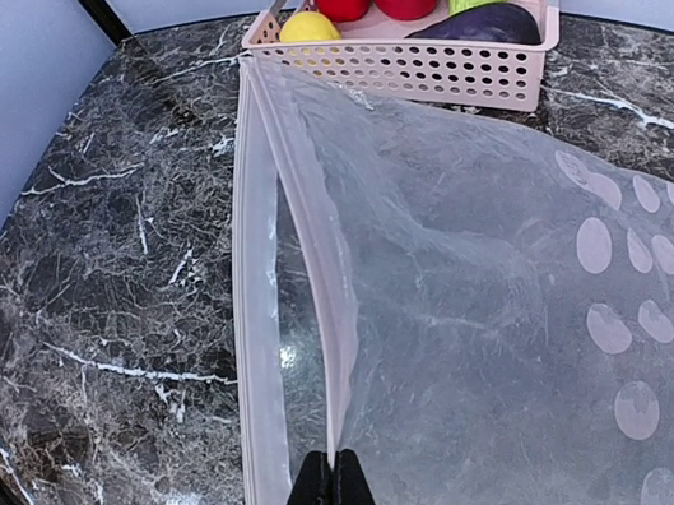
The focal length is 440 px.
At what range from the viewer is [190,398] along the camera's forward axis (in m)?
0.338

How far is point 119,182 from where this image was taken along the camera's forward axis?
1.603ft

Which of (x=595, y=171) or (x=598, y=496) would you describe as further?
(x=595, y=171)

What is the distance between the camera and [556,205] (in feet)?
1.010

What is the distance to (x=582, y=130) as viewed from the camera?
336mm

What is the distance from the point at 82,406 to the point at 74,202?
0.278 meters

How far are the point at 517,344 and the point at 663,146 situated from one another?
0.757ft

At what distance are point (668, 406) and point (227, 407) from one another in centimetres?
32.6

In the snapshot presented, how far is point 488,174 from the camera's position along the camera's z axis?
317mm

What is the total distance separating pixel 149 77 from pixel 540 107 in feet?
1.763

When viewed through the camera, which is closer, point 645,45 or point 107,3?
point 645,45

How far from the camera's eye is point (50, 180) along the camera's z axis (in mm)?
555

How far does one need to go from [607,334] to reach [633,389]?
43 mm

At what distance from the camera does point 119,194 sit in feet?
1.571

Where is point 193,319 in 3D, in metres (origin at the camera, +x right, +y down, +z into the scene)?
(-0.127, 0.060, 0.370)

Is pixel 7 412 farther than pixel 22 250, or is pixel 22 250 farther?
pixel 22 250

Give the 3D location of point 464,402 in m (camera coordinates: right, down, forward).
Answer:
(0.083, 0.098, 0.267)

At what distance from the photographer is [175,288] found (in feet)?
1.282

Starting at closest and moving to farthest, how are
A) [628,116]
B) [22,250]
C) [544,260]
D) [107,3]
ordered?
[544,260]
[628,116]
[22,250]
[107,3]

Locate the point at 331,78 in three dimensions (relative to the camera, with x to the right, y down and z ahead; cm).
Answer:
(-0.5, -17.0, 40.5)

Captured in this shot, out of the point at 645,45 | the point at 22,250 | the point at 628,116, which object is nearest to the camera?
the point at 628,116

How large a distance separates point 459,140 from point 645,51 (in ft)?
0.879

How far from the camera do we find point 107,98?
599 millimetres
